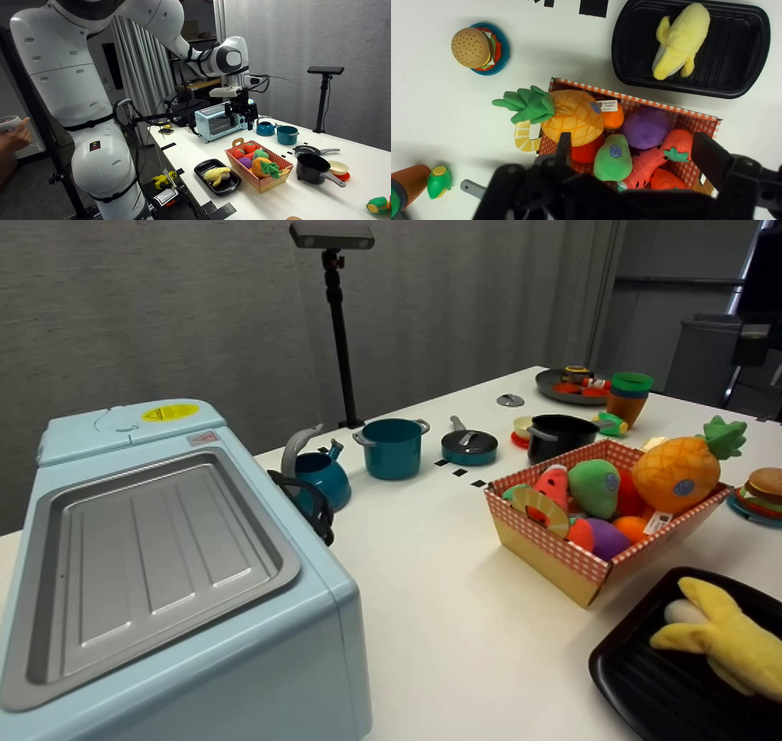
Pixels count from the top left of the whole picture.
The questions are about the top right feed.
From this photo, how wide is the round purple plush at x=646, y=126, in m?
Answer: 0.084
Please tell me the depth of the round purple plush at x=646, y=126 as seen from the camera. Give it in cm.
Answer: 37.8
